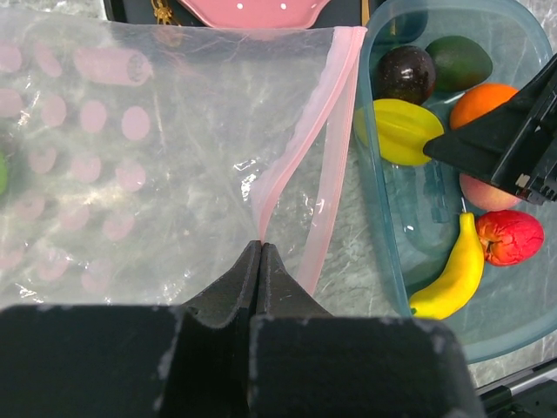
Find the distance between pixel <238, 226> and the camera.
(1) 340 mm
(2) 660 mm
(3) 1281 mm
1
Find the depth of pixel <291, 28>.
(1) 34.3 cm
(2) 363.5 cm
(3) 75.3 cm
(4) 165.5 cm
1
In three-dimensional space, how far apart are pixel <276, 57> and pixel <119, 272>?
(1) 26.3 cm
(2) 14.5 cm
1
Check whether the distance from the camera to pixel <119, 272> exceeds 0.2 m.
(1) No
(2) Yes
2
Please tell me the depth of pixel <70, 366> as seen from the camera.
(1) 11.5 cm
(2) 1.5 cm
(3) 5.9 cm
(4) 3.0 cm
4
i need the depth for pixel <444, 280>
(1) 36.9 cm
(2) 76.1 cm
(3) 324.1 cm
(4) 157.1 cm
1
